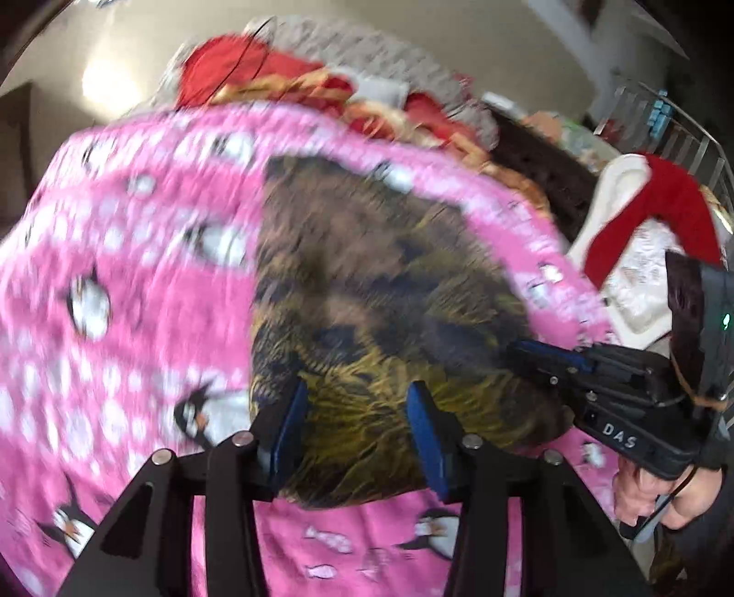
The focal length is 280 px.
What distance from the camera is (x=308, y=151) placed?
0.27 meters

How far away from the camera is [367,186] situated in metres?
0.25

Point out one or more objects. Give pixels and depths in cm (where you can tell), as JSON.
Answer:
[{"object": "metal rack", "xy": [678, 137]}, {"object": "pink penguin blanket", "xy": [114, 321], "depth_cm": 12.1}, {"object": "dark patterned garment", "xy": [381, 294], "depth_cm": 17.5}]

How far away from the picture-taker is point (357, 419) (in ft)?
0.40

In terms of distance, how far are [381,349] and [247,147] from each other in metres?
0.26

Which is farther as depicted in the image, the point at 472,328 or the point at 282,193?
the point at 282,193

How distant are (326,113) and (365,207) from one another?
26.3 cm

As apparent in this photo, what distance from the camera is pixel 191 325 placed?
5.75 inches

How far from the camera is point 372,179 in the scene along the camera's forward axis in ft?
0.88

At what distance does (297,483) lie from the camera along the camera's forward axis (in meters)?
0.09

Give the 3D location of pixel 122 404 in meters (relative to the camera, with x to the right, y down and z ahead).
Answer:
(-0.118, 0.046, 0.100)

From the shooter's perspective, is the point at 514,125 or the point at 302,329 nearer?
the point at 302,329

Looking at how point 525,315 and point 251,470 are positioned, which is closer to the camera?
point 251,470

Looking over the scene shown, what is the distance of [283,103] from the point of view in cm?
32.3

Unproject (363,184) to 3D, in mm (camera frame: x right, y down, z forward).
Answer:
(8, -124, 251)

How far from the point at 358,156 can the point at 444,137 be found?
0.35m

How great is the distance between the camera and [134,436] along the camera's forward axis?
0.10 metres

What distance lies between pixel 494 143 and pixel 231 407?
4.623ft
